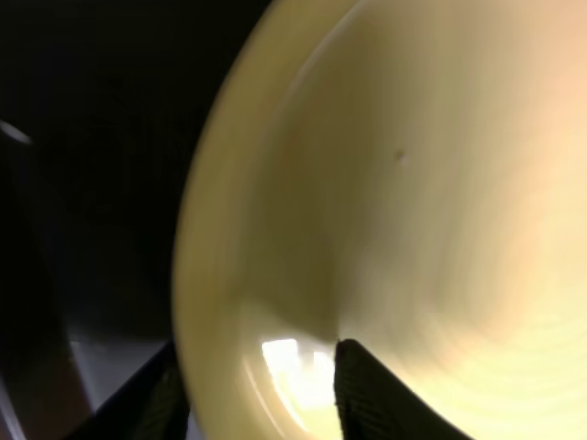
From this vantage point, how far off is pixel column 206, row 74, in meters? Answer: Around 0.085 meters.
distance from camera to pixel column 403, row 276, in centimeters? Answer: Around 10.6 centimeters.
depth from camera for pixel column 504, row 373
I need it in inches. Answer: Around 4.7 inches.
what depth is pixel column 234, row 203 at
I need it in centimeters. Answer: Around 9.5 centimeters.
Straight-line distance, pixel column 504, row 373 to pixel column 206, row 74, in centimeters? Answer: Around 11.3 centimeters.
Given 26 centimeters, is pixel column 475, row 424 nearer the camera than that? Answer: Yes.
